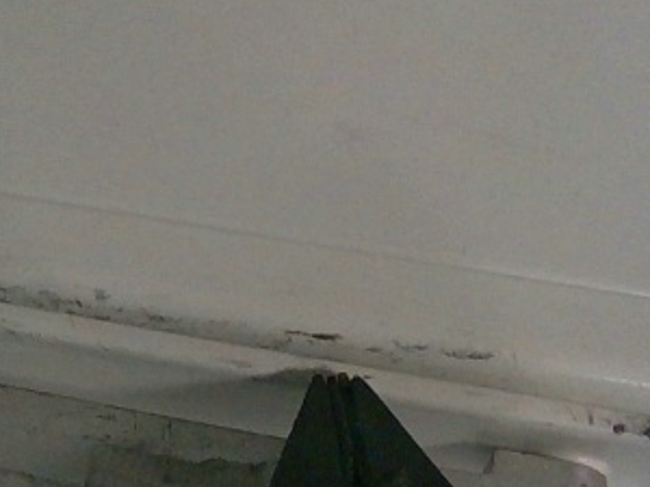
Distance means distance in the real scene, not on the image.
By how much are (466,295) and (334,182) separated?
0.074ft

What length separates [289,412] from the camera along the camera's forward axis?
105 millimetres

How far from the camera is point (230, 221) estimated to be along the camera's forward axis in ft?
0.352

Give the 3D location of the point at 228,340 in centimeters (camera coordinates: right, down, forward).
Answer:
(-1.1, 1.1, 10.0)

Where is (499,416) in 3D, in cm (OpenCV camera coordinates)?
(1.9, 2.0, 10.1)

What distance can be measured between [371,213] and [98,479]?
0.153 feet

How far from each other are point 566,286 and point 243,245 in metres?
0.039

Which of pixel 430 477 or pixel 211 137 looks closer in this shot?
pixel 430 477

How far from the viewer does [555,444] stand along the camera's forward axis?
0.345 ft

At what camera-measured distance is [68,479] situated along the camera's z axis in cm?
10.2

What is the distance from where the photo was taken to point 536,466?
107 mm

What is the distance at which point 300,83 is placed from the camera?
0.126 metres

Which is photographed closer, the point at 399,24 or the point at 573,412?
the point at 573,412

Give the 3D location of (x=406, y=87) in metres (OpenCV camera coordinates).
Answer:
(0.012, -0.023, 0.128)

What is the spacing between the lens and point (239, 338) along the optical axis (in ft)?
0.327

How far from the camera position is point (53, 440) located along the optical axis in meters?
0.104

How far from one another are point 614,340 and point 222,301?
4.5 centimetres

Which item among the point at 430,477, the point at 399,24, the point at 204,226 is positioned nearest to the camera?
the point at 430,477

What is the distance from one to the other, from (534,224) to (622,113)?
1.13 inches

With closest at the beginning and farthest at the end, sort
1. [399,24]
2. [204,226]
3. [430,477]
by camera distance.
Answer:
[430,477] < [204,226] < [399,24]

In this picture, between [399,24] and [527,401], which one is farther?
[399,24]

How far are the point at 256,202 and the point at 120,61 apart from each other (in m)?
0.035

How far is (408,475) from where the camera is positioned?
83mm
